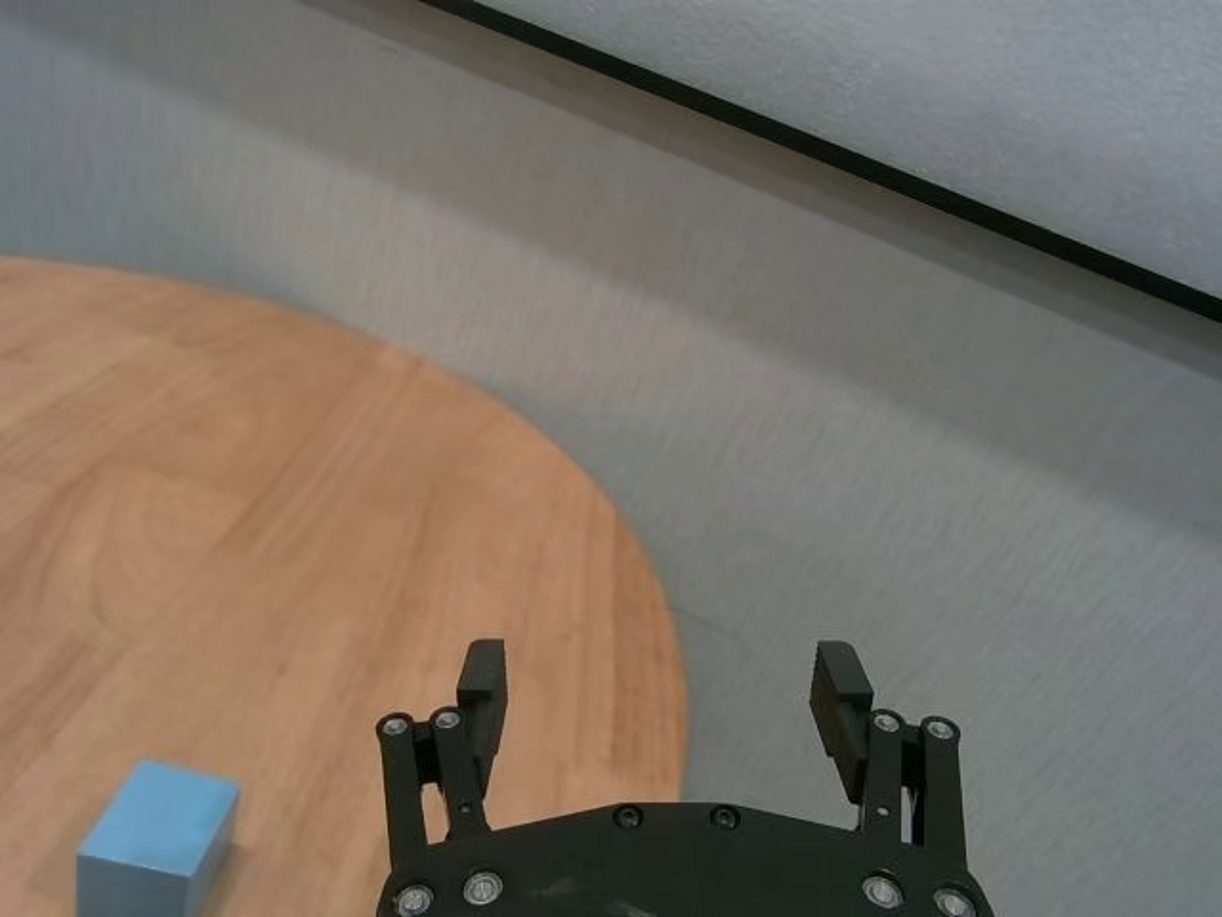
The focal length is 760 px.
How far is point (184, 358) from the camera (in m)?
0.474
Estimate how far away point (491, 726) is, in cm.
14.5
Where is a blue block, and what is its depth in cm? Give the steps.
Pixel: (149, 858)
Edge pixels: (91, 833), (221, 864)
Apparent size = sqrt((221 - 91)^2 + (864 - 833)^2) = 134 px
Physical size: about 3.6 cm
Depth = focal length * physical size / apparent size = 760 * 3.6 / 134 = 20.4 cm
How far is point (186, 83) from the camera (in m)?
0.553
